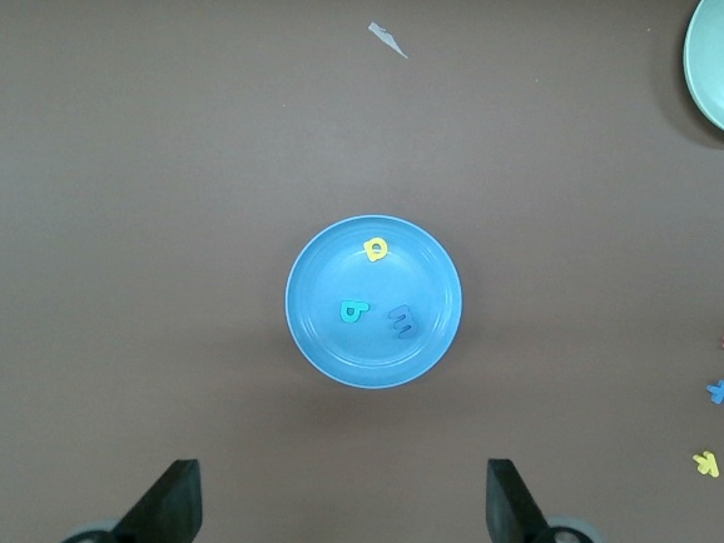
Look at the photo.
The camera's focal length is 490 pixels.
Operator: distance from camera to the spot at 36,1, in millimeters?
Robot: Roughly 542 millimeters.
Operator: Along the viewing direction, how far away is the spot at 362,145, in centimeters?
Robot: Approximately 55.5 centimeters.
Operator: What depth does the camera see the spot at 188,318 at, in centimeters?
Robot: Somewhere near 57.0 centimeters.
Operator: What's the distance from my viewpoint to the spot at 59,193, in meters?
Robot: Roughly 0.559 meters from the viewpoint.
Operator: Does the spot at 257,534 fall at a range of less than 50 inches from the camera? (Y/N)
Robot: Y
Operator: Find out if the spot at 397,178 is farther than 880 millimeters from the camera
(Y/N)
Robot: N
